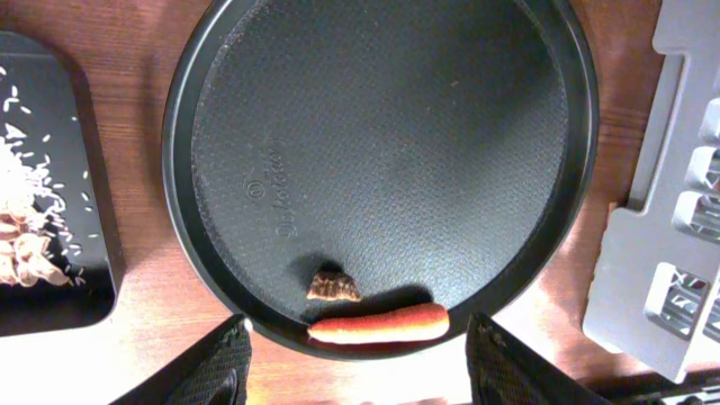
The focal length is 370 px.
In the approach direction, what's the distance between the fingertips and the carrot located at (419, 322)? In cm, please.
18.7 cm along the approach axis.

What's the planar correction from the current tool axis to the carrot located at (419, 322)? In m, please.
Move 0.055 m right and 0.178 m down.

